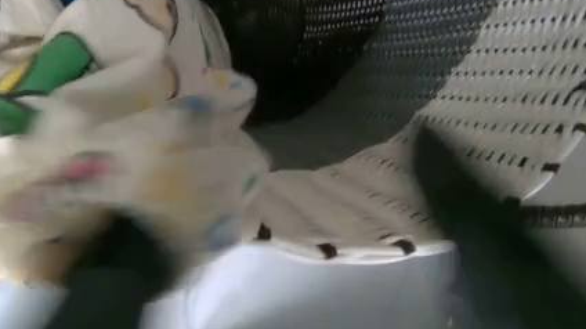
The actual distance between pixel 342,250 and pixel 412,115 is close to 221 mm.
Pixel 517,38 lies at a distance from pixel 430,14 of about 124 mm.
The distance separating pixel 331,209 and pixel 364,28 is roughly 362 mm.
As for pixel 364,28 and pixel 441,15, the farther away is pixel 364,28.
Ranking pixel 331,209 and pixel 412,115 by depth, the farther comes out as pixel 412,115.
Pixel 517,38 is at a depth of 399 mm.
